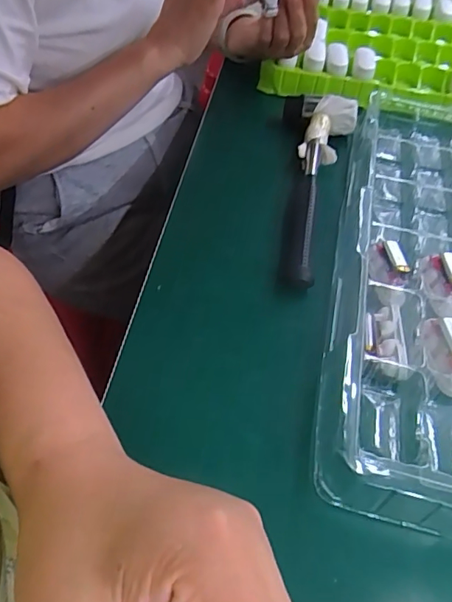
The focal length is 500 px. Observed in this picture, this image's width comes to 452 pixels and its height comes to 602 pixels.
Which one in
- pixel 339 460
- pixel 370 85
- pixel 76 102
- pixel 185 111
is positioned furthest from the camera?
pixel 185 111

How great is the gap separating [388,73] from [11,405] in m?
0.59

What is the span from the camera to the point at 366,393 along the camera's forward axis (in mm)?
346

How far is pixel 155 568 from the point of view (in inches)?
5.82

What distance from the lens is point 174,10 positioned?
1.450 feet

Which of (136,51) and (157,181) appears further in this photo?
(157,181)

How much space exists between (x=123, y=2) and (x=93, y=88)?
0.09 m

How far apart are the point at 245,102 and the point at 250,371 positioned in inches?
13.85

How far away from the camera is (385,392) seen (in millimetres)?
348

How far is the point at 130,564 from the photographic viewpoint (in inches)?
5.92

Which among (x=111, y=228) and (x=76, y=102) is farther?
(x=111, y=228)

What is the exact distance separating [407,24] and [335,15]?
0.10 m

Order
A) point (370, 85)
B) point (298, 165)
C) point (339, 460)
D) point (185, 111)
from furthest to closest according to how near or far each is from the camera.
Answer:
point (185, 111)
point (370, 85)
point (298, 165)
point (339, 460)

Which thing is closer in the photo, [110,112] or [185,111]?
[110,112]

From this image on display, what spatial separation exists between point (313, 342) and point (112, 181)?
0.34 metres

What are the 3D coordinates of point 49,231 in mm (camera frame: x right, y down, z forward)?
(-213, -85, 600)

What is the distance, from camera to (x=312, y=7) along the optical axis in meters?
0.47

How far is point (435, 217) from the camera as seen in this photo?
477 mm

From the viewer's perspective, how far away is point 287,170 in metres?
0.51

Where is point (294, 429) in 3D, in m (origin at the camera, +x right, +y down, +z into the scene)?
(0.047, 0.088, 0.345)

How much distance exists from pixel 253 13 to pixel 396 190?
11.54 inches

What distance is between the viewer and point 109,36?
47.3 centimetres

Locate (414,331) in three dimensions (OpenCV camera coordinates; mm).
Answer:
(143, 23, 383)
